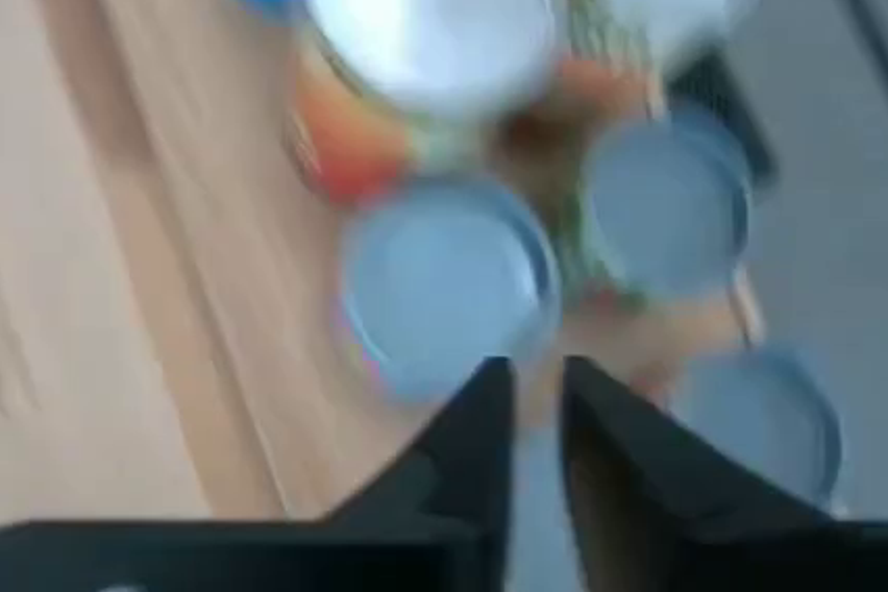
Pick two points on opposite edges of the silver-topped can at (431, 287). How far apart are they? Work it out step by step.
True size ≈ 6.6 cm
Opposite edges: (344, 319), (550, 245)
Size in pixels = √((550 - 344)² + (319 - 245)²) = 219 px
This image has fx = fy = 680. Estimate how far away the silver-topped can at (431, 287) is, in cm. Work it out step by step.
Distance = focal length · true size / size in pixels = 680 · 6.6 / 219 = 20.5 cm
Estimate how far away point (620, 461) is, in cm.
7.3
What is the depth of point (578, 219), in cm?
22.5
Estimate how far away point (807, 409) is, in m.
0.234
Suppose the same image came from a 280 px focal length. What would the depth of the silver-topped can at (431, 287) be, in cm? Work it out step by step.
Distance = focal length · true size / size in pixels = 280 · 6.6 / 219 = 8.4 cm
